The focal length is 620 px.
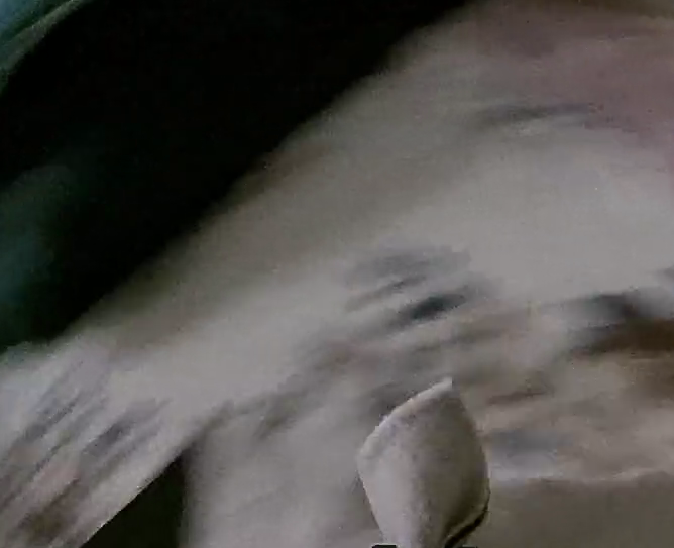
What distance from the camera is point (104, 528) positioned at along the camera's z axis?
243 mm

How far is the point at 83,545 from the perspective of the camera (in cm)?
24.2

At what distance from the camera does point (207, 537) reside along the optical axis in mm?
217

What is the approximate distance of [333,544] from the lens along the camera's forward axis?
0.633ft
